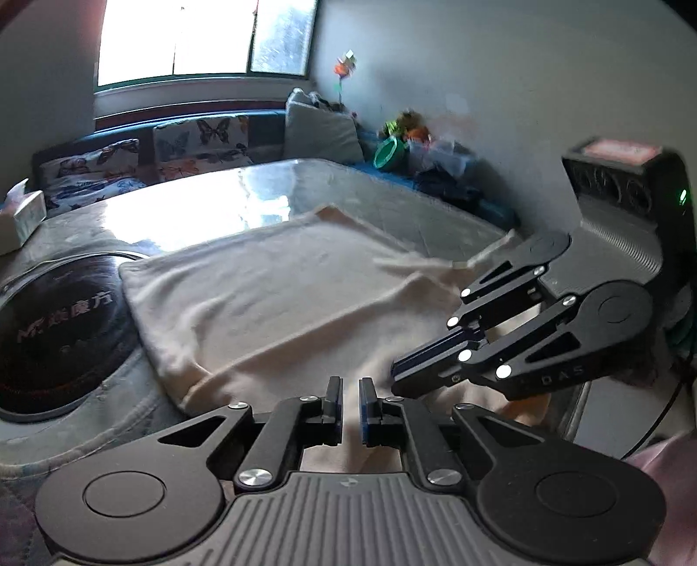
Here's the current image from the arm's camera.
How far apart, point to point, are point (x=488, y=455) and point (x=190, y=80)?
A. 10.5 m
B. 2.9 m
C. 20.2 m
D. 5.5 m
Answer: B. 2.9 m
How far off is point (x=215, y=125) from whoever took this picture?
A. 1.0 m
B. 1.6 m
Answer: B. 1.6 m
How far is point (x=190, y=80) from where the picture was taken?
A. 1.3 m
B. 1.9 m
C. 0.9 m
Answer: B. 1.9 m
Quick one: depth of point (x=350, y=207)?
A. 0.9 m
B. 0.1 m
C. 0.5 m
D. 0.2 m
Answer: C. 0.5 m
In this photo, does point (x=488, y=455) lie less than 0.03 m from the point the shot was taken from?
A. Yes
B. No
Answer: B. No
Distance of point (x=402, y=33) relative to point (x=120, y=248)?
A. 2.6 m
B. 4.3 m
C. 1.6 m
D. 1.0 m
Answer: A. 2.6 m
In this image, which is closer: point (x=402, y=33) or point (x=120, y=248)?
A. point (x=120, y=248)
B. point (x=402, y=33)
Answer: A. point (x=120, y=248)
